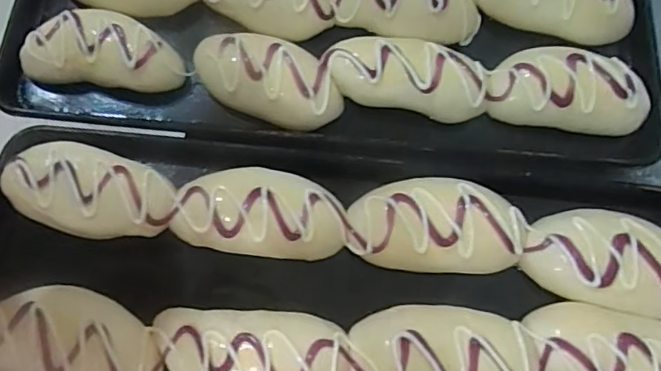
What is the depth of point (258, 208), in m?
0.436
